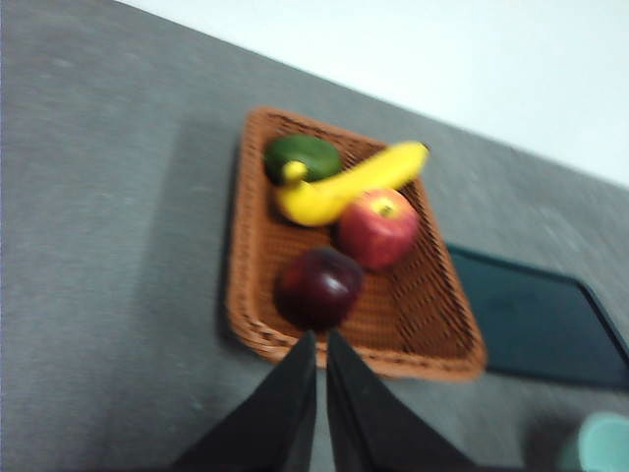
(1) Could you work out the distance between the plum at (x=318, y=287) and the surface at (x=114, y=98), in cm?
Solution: 32.1 cm
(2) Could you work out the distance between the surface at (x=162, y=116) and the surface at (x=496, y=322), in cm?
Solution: 41.5 cm
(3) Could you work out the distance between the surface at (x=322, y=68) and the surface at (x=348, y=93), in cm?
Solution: 5.7 cm
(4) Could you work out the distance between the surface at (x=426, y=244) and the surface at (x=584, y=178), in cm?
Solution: 64.4 cm
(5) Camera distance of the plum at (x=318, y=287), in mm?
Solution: 318 mm
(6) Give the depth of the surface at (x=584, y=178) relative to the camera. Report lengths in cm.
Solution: 89.0 cm
